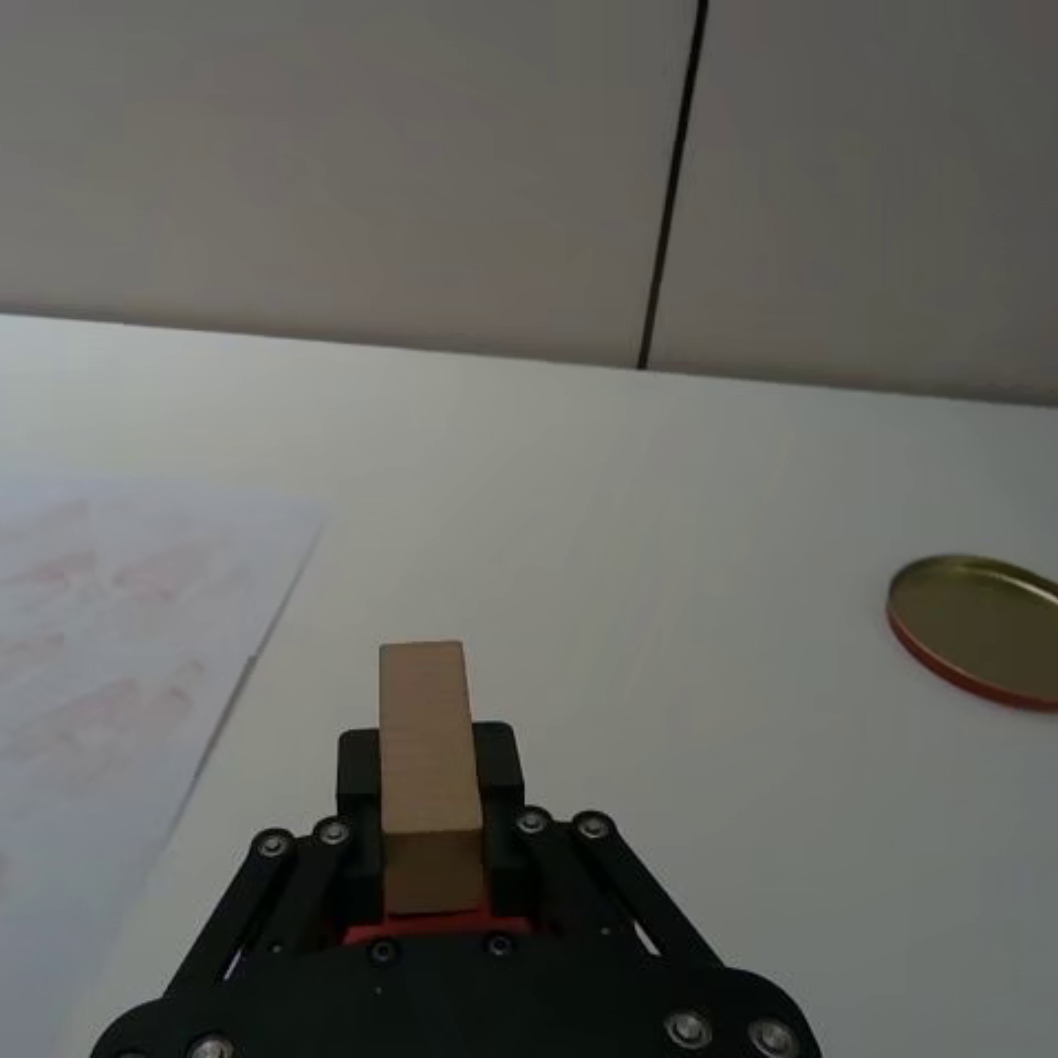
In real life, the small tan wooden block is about 2 inches long.
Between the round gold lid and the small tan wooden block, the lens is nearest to the small tan wooden block.
